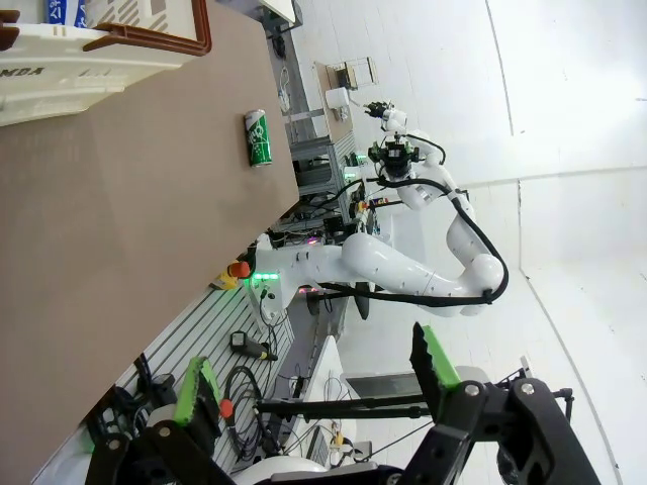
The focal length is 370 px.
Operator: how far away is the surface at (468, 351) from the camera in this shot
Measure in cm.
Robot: 315.4 centimetres
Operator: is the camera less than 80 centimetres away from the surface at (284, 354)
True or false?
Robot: false
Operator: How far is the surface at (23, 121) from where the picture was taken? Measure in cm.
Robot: 28.5 centimetres
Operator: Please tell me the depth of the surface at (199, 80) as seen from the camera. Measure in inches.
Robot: 25.7 inches
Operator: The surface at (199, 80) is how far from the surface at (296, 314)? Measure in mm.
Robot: 2953 millimetres
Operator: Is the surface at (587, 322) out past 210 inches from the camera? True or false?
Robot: false
